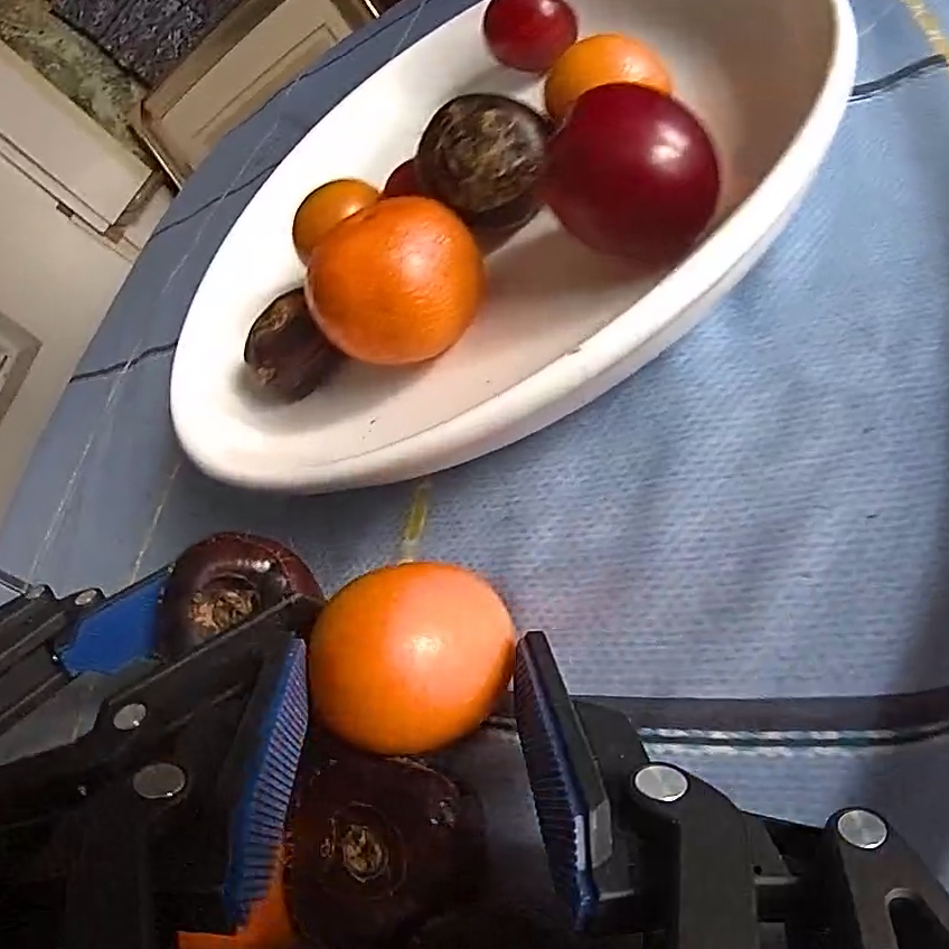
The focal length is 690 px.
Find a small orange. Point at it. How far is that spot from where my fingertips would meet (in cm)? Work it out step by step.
Where the fingertips would meet: pixel (419, 668), depth ≈ 12.9 cm
Small orange: pixel (412, 657), depth ≈ 10.9 cm
Ahead = object depth − fingertip depth = 10.9 − 12.9 = -2.0 cm
Right of the fingertips ≈ -0.1 cm
Down from the fingertips ≈ -0.7 cm
Straight-line distance = √(ahead² + right² + down²) = √((-2.0)² + (-0.1)² + (-0.7)²) = 2.1 cm
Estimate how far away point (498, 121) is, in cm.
17.3
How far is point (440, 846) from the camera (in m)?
0.106
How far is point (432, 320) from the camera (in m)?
0.166
